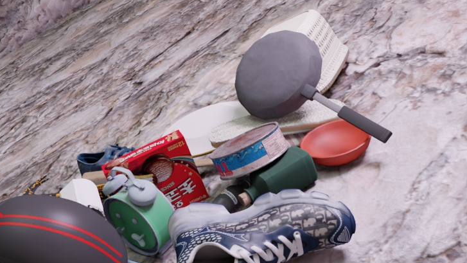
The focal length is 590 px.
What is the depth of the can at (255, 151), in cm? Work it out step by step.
Opposite edges: (216, 168), (283, 135)
Real span ≈ 12.9 cm
Apparent span = √((283 - 216)² + (168 - 135)²) = 75 px
Depth = focal length × real span / apparent span = 590 × 12.9 / 75 = 101.5 cm
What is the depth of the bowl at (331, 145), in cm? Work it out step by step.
Opposite edges: (300, 142), (369, 142)
Real span ≈ 12.1 cm
Apparent span = 369 - 300 = 69 px
Depth = focal length × real span / apparent span = 590 × 12.1 / 69 = 103.5 cm
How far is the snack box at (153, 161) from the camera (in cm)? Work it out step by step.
Opposite edges: (104, 174), (184, 136)
Real span ≈ 15.9 cm
Apparent span = √((184 - 104)² + (174 - 136)²) = 89 px
Depth = focal length × real span / apparent span = 590 × 15.9 / 89 = 105.4 cm
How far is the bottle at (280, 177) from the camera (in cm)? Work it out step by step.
Opposite edges: (250, 198), (311, 157)
Real span ≈ 12.4 cm
Apparent span = √((311 - 250)² + (198 - 157)²) = 73 px
Depth = focal length × real span / apparent span = 590 × 12.4 / 73 = 100.2 cm
